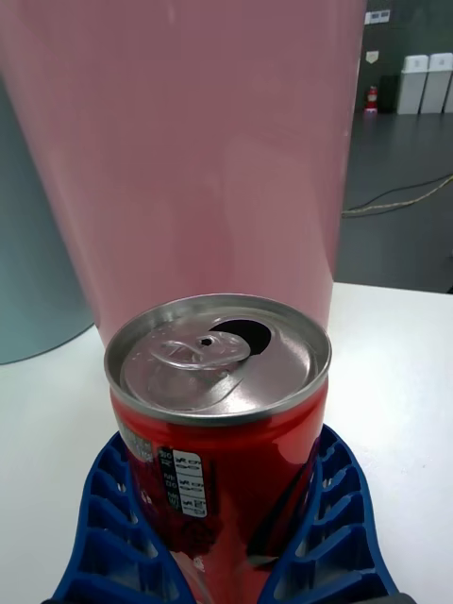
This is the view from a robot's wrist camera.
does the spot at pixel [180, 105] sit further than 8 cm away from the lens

yes

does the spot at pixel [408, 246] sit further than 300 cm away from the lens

no

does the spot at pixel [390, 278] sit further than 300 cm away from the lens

no

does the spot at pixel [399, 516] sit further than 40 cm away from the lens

no

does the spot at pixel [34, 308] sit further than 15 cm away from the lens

yes

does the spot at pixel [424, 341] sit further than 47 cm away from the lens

no

